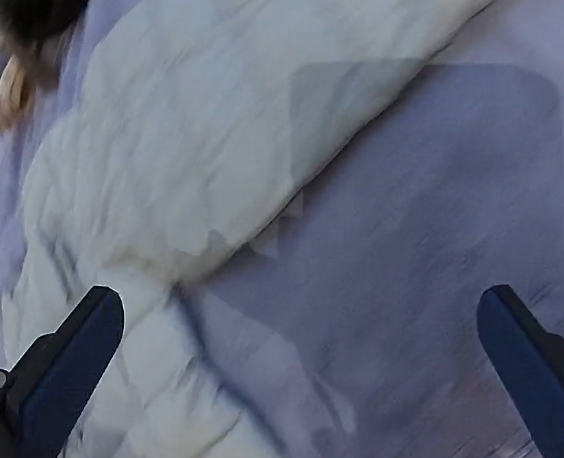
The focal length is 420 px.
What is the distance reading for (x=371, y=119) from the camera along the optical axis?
14.5cm

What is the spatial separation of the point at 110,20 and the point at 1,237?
18.65 inches

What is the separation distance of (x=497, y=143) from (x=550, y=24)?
0.046m

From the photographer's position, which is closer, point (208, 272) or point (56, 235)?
point (208, 272)

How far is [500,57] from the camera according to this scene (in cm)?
11.7

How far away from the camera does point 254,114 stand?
16.4 centimetres

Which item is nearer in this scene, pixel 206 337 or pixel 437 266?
pixel 437 266

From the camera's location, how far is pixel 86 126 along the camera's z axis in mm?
225

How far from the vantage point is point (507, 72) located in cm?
11.6

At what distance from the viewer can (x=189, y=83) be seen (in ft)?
0.598

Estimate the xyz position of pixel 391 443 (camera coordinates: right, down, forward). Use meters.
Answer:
(0.039, 0.082, 0.139)

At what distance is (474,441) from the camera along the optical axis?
0.387 feet

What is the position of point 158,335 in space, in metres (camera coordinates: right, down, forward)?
(-0.066, 0.058, 0.214)

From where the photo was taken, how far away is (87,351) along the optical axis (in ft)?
0.287

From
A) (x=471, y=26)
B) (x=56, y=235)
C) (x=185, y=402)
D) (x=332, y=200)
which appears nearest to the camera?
(x=471, y=26)

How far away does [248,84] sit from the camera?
0.544 feet

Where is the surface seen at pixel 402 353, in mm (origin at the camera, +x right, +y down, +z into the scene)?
(41, 45, 139)

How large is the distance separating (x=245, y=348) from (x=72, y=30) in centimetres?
40.2

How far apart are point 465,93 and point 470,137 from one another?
1.5 centimetres

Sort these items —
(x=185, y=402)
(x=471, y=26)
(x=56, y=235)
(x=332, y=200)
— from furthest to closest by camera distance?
(x=56, y=235), (x=185, y=402), (x=332, y=200), (x=471, y=26)

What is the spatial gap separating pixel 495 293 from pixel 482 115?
62mm

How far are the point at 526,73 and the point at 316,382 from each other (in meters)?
0.138
